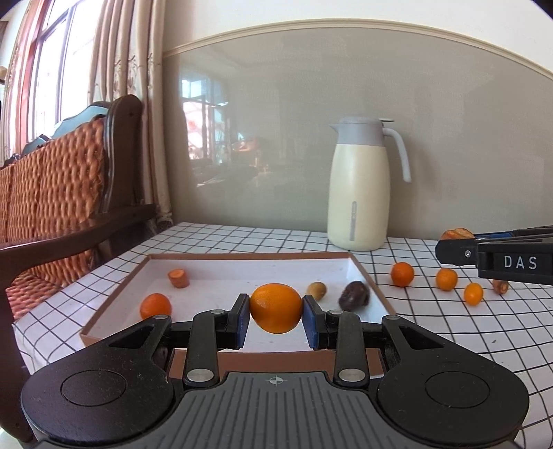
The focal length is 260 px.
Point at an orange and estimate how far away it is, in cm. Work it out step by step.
Location: (275, 304)
Edge pixels: (275, 283), (275, 333)
Size in pixels = 333 - 283 = 50 px
Real size ≈ 2.9 cm
Depth = focal length * real size / size in pixels = 260 * 2.9 / 50 = 15.1 cm
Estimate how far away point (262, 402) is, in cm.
5.1
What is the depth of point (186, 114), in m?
0.679
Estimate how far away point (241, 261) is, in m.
0.405
